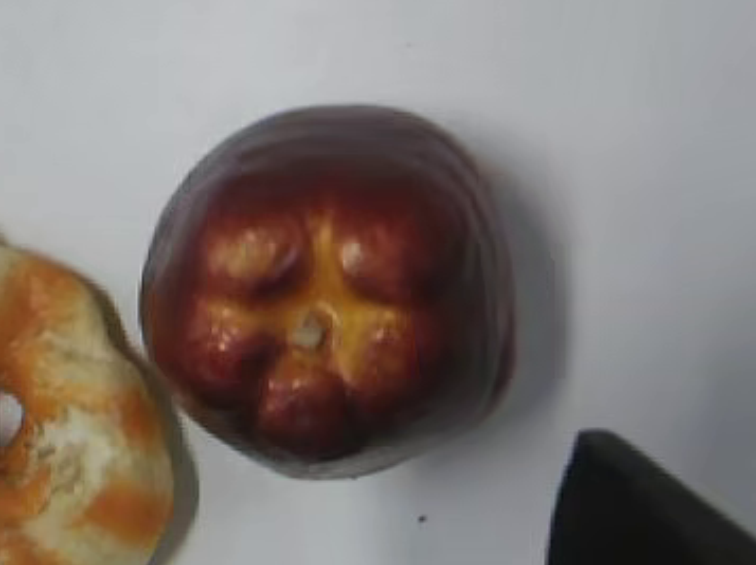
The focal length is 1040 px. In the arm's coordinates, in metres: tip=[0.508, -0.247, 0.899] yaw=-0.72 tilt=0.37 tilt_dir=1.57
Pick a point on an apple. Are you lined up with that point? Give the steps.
Apple: pixel (329, 293)
Spot straight below the gripper: (328, 433)
Offset right in the picture ≈ 0.000 m
Offset up in the picture ≈ 0.021 m
Picture right, in the arm's axes = (cos(yaw), sin(yaw)) = (cos(-0.72), sin(-0.72)) = (0.752, -0.659)
Picture up, in the arm's axes = (-sin(yaw), cos(yaw)) = (0.659, 0.752)
Move = offset right × picture right + offset up × picture up = 0.000 × (0.752, -0.659) + 0.021 × (0.659, 0.752) = (0.014, 0.016) m
Goal = tip + move = (0.508, -0.247) + (0.014, 0.016) = (0.522, -0.231) m
Distance to move = √(0.014² + 0.016²) = 0.021 m
Lined up (within 0.02 m)? 0.021 ≥ 0.02, so no
